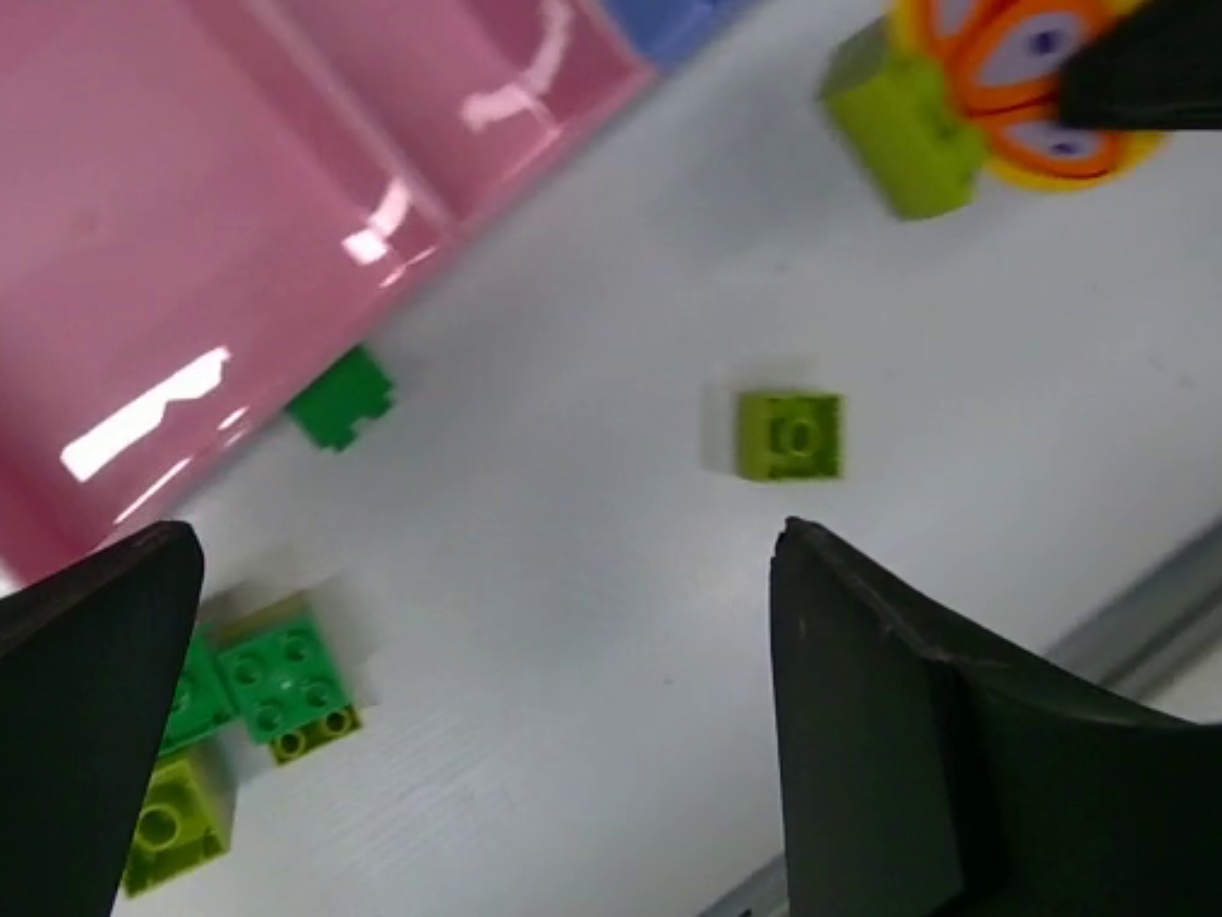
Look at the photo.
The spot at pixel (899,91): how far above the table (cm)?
~16.4 cm
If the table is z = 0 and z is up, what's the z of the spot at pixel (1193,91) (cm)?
~19.0 cm
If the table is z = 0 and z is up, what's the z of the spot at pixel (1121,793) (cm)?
~28.3 cm
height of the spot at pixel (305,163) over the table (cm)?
~0.0 cm
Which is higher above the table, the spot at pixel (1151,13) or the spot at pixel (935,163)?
The spot at pixel (1151,13)
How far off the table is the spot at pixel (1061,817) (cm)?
~27.7 cm
